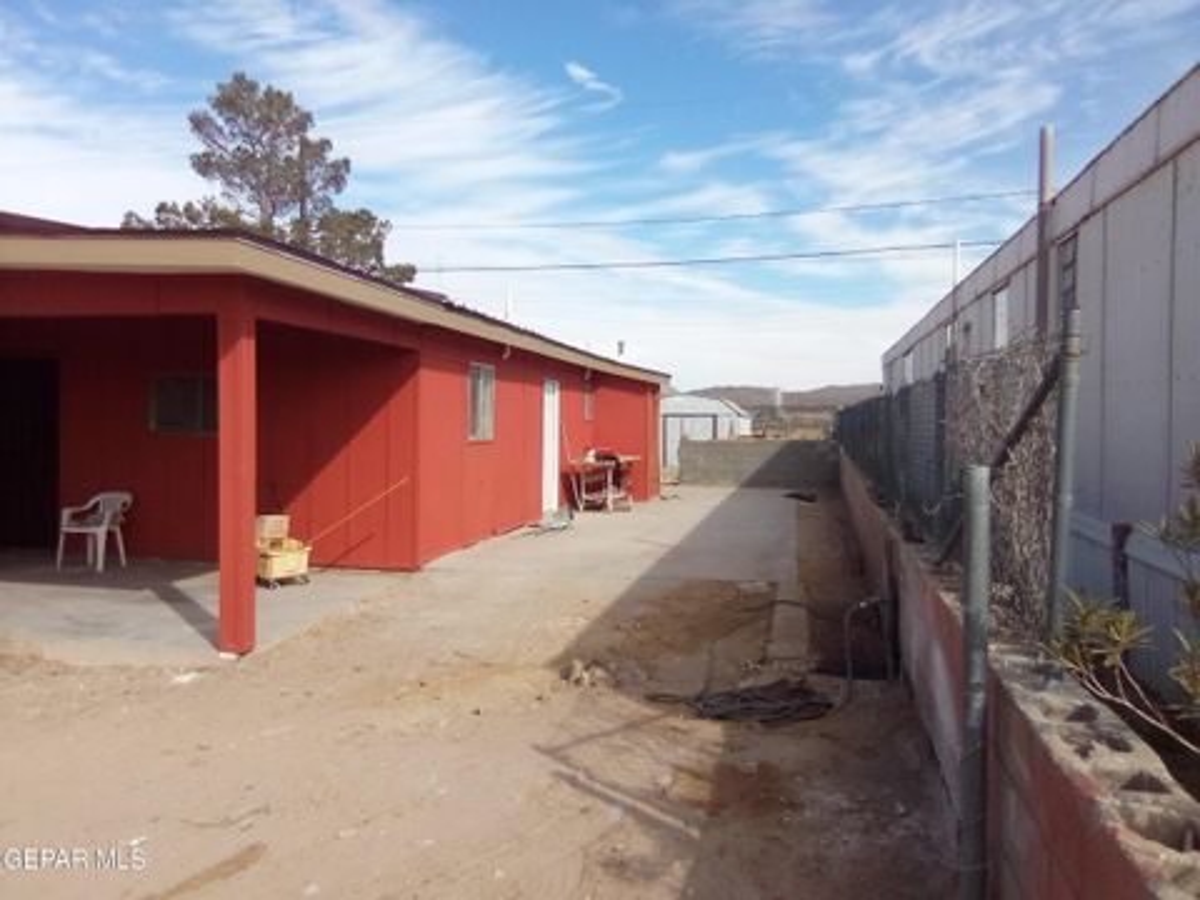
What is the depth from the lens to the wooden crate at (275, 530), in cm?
992.2
